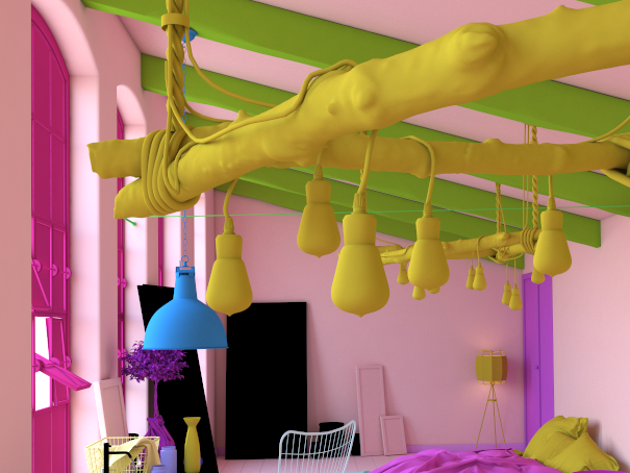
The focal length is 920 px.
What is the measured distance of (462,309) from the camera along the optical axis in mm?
13371

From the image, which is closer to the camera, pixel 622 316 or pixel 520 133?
pixel 520 133

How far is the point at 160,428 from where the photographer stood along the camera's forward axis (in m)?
6.41

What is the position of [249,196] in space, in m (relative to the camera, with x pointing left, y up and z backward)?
(0.94, 0.57, -13.41)

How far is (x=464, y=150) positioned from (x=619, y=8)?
1.00 m

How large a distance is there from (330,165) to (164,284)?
316 inches

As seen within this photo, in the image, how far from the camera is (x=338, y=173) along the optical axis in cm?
983

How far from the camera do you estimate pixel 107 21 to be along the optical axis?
665 centimetres

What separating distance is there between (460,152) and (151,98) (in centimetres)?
642

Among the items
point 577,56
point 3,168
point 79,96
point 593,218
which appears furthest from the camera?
point 593,218

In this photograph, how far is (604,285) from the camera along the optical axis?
31.6ft

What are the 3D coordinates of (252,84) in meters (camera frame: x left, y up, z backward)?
(0.52, 1.26, -7.88)

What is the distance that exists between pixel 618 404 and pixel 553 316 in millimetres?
2622

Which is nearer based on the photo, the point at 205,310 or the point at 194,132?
the point at 194,132

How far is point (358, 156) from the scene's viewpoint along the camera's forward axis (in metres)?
2.22

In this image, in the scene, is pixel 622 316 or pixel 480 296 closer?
pixel 622 316

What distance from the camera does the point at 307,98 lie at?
1.62 m

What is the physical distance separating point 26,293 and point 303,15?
2471 millimetres

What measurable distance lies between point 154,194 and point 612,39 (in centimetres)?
116

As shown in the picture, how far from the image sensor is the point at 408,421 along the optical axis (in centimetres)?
1321

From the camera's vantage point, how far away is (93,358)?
616 cm

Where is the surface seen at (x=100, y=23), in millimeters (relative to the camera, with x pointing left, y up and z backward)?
(1445, 1431, -6415)

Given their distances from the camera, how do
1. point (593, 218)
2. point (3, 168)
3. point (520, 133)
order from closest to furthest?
point (3, 168) → point (520, 133) → point (593, 218)
